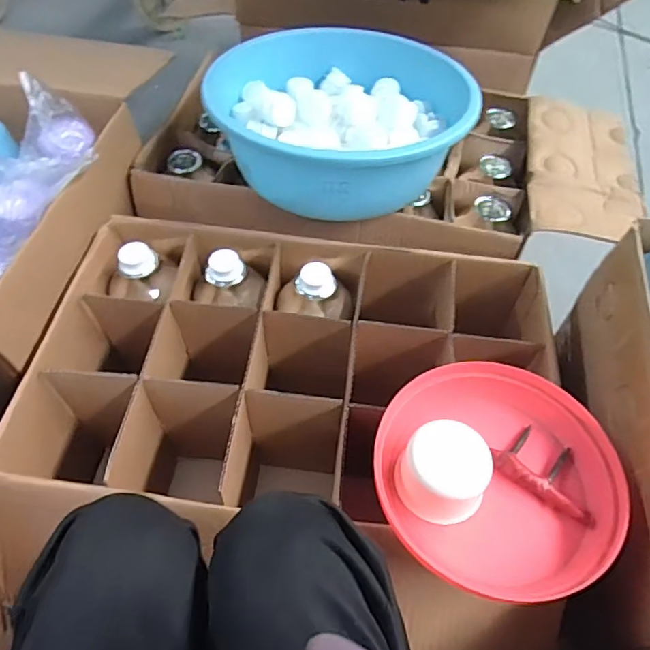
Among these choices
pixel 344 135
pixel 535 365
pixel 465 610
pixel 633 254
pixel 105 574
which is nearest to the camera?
pixel 105 574

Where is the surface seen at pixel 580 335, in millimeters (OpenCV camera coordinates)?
(335, 14, 692)

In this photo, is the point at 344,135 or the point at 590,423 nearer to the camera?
the point at 590,423

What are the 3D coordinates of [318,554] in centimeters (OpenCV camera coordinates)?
(-0.4, 13.7, 31.4)

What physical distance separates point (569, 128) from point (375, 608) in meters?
0.83

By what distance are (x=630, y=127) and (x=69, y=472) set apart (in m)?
1.38

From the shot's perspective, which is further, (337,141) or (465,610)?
(337,141)

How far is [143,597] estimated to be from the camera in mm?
308

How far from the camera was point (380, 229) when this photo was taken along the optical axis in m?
0.76

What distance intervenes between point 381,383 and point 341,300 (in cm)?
12.3

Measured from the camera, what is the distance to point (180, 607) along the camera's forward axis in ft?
1.05

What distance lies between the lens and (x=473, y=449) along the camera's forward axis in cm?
48.9

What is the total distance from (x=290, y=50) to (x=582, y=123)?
1.616 ft

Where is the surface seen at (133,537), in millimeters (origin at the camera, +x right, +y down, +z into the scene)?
(-115, 128, 316)

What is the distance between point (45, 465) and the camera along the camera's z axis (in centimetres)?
64.0

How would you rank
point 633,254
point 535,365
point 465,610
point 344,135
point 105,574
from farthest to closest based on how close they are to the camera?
point 344,135 > point 535,365 > point 633,254 > point 465,610 > point 105,574

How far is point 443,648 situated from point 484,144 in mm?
733

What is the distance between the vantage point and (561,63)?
1.46 metres

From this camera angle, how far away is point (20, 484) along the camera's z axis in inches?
21.39

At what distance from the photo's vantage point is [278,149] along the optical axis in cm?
67.7

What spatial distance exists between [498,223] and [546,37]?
0.44m

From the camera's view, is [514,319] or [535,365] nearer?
[535,365]

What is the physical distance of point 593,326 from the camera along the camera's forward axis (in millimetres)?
652
